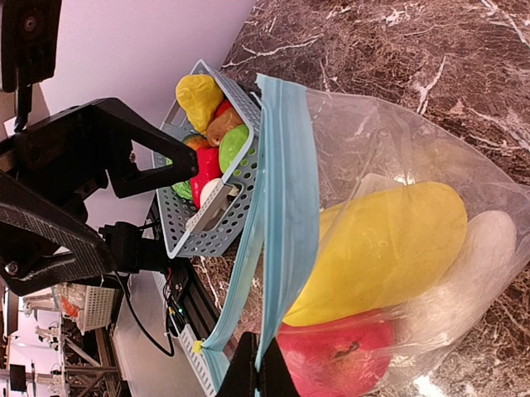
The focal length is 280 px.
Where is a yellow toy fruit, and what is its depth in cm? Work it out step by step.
Pixel: (199, 95)
Opposite edges: (185, 110), (219, 87)
Span in the image = sqrt((219 - 185)^2 + (110 - 87)^2) = 41 px
True span: about 6.0 cm
Distance = focal length * true span / span in the image = 280 * 6.0 / 41 = 41.0 cm
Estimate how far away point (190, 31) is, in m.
0.550
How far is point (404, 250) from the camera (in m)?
0.133
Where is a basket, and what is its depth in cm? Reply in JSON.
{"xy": [188, 233], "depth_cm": 33.4}
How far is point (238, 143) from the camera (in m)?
0.316
